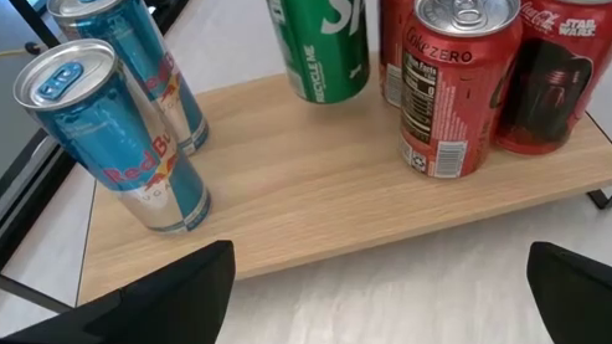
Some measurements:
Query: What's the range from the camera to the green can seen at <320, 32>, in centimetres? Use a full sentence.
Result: Looking through the camera, the green can seen at <320, 32> is about 25.5 centimetres away.
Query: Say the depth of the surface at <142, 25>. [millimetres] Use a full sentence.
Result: The depth of the surface at <142, 25> is 263 millimetres.
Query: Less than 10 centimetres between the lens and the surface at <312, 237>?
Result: no
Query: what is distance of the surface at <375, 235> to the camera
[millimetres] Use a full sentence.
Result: Measured from the camera, the surface at <375, 235> is 269 millimetres away.
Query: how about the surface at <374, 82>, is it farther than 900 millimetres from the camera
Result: no
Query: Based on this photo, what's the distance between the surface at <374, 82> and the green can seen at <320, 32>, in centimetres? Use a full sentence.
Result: The 3D distance between the surface at <374, 82> and the green can seen at <320, 32> comes to 11.9 centimetres.
